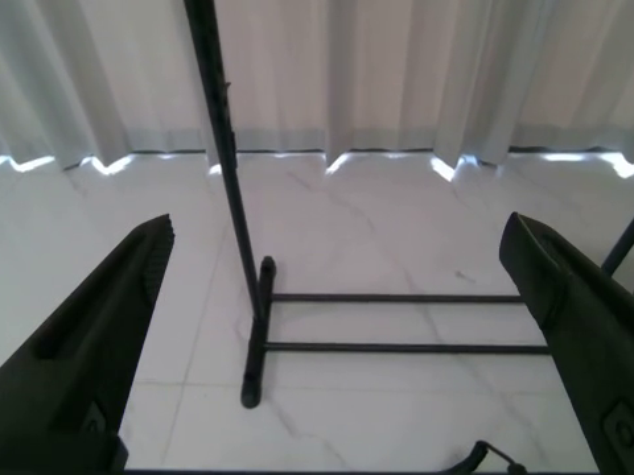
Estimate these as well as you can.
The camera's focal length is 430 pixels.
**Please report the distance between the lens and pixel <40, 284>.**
1145 millimeters.

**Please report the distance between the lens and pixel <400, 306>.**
1077 millimeters.

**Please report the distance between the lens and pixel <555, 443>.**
830 millimeters.

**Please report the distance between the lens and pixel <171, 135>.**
1552 millimeters.

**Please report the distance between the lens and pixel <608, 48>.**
1287 millimeters.

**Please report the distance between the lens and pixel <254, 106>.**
1472 millimeters.

